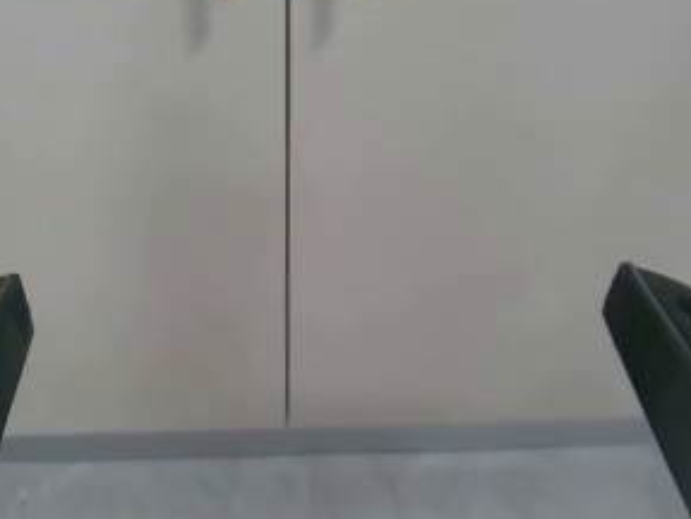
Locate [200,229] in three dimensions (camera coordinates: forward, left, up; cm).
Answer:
(64.5, 12.1, 2.5)

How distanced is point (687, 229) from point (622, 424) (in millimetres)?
328

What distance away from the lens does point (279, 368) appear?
2.518ft

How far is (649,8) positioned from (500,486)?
0.56 m

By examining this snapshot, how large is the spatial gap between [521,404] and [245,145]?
43.5cm

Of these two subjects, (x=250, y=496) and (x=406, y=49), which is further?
(x=250, y=496)

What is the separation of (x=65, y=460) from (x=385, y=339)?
42.6 centimetres

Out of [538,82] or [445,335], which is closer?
[538,82]

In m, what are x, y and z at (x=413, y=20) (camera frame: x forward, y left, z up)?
(0.554, -0.045, 0.162)

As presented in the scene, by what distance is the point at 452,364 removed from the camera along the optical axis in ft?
2.59

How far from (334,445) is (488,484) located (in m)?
0.19

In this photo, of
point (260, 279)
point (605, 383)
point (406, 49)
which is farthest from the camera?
point (605, 383)

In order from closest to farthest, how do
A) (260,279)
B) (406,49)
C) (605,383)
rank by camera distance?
(406,49), (260,279), (605,383)

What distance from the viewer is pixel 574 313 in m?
0.76

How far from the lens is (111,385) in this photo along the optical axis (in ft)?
2.47

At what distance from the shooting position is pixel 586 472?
3.086 ft

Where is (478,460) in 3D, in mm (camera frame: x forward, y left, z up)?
(942, -160, -242)

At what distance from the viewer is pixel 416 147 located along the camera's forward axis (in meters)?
0.62

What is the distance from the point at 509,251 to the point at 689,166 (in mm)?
153

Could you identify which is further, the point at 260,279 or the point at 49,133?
the point at 260,279

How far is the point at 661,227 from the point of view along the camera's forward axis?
2.296 feet

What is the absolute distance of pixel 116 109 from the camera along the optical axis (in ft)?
1.86

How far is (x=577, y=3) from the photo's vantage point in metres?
0.56
